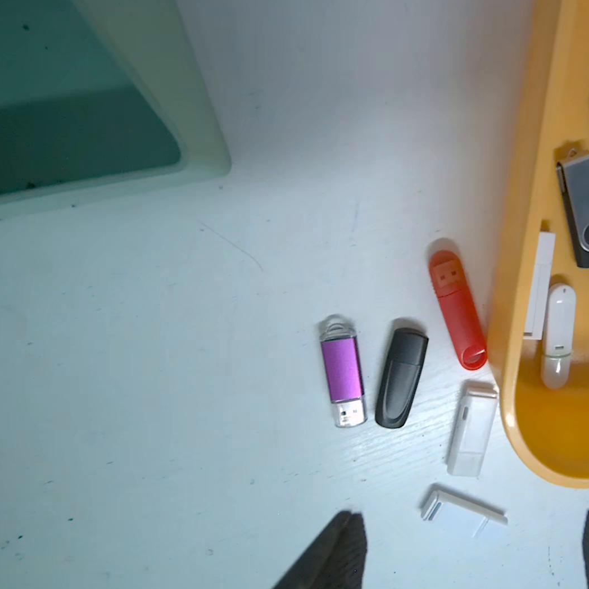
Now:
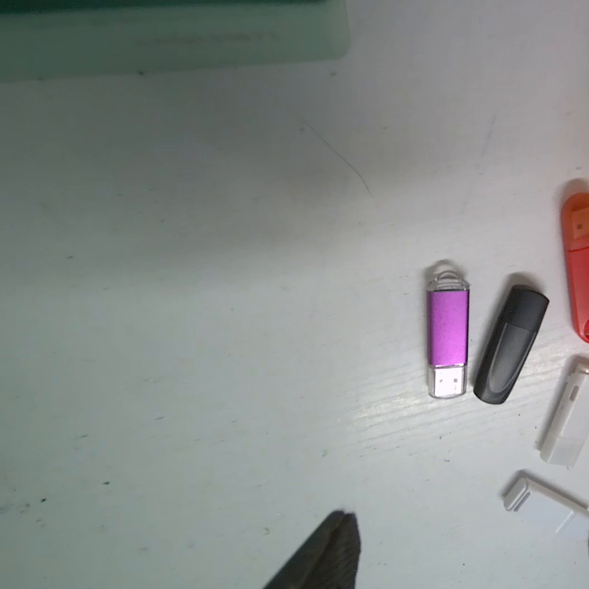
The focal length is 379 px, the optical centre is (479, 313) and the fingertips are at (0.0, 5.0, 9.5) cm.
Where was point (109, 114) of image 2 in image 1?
[53, 237]
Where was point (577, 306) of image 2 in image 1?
[455, 340]
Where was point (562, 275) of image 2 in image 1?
[440, 315]
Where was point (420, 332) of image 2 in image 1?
[321, 374]
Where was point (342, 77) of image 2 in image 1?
[229, 189]
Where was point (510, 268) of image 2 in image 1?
[392, 315]
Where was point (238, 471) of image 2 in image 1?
[180, 502]
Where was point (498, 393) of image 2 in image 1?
[394, 419]
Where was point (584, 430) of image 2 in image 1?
[481, 444]
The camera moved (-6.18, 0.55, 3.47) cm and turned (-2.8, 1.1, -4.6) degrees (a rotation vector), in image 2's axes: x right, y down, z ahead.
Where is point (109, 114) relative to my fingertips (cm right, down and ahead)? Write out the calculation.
Match in image 1: (53, 237)
Lens distortion: small
Corrected for the turn = (53, 237) rotated by (2.8, -1.1, 4.6) degrees = (39, 180)
Disparity in x = 39 − 109 = -70 px
Pixels from centre = 39 − 479 = -440 px
Depth = (focal length × move right − pixels from centre × move ahead) / disparity = (379 × (-6.18) − (-440) × 3.47) / (-70) = (-2342.22 − (-1526.8)) / (-70) = -815.42 / (-70) = 11.6 cm
Right of the camera ≈ -11.4 cm
Down from the camera ≈ -5.8 cm
Offset = (right, down, depth) − fingertips = (-11.4, -5.8, 11.6) − (0.0, 5.0, 9.5) = (-11.4, -10.8, 2.1) cm
Is that point where the fingertips would close? no
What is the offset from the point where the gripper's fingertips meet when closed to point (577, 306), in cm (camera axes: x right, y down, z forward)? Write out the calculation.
Match in image 1: (455, 340)
Lens distortion: small
Corrected for the turn = (455, 340) rotated by (2.8, -1.1, 4.6) degrees = (446, 319)
Disparity in x = 446 − 577 = -131 px
Pixels from centre = 446 − 479 = -33 px
Depth = (focal length × move right − pixels from centre × move ahead) / disparity = (379 × (-6.18) − (-33) × 3.47) / (-131) = (-2342.22 − (-114.51)) / (-131) = -2227.71 / (-131) = 17.0 cm
Right of the camera = (x − centre x) × depth / focal length = (577 − 479) × 17.0 / 379 = 4.4 cm
Down from the camera = (y − centre y) × depth / focal length = (306 − 313) × 17.0 / 379 = -0.3 cm
Offset = (right, down, depth) − fingertips = (4.4, -0.3, 17.0) − (0.0, 5.0, 9.5) = (4.4, -5.3, 7.5) cm
Is that point where the fingertips would close? no
